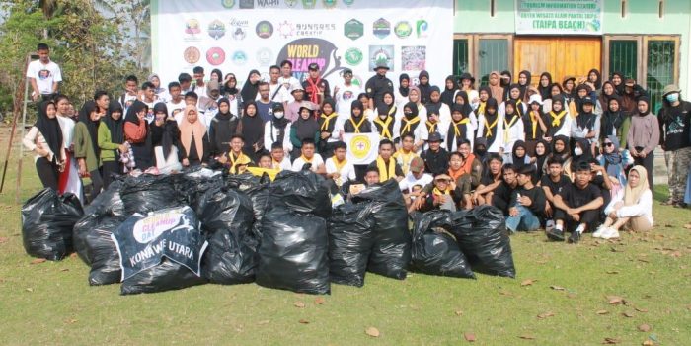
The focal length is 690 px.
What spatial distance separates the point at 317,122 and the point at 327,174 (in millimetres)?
1179

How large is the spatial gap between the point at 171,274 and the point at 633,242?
17.0ft

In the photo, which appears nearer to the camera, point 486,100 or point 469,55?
point 486,100

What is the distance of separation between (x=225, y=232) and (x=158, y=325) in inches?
53.2

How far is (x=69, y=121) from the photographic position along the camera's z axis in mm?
9406

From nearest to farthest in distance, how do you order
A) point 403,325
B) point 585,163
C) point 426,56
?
point 403,325
point 585,163
point 426,56

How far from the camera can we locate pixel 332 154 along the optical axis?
10.2 meters

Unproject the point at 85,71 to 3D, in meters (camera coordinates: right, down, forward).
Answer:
(-7.57, -2.94, 20.02)

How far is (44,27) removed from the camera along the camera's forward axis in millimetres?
28750

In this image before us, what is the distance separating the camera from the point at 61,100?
923 cm

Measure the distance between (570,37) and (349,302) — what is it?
10429 mm

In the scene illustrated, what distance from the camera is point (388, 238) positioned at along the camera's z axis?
6398 millimetres

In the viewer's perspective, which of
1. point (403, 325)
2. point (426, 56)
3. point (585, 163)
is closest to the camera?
point (403, 325)

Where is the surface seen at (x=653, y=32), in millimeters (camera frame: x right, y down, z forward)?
(6382, -2910, 14227)

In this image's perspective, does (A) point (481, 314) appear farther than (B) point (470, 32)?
No

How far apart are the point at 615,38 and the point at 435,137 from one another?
21.3 ft

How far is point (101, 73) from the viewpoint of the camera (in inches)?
807

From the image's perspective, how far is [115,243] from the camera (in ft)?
19.8

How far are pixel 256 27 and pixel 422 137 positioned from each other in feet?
14.9

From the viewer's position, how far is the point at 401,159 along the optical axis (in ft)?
32.6

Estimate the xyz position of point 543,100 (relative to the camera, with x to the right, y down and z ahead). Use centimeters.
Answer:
(327, -120, 1137)

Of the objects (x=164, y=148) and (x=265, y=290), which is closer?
(x=265, y=290)

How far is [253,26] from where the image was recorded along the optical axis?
13156 mm
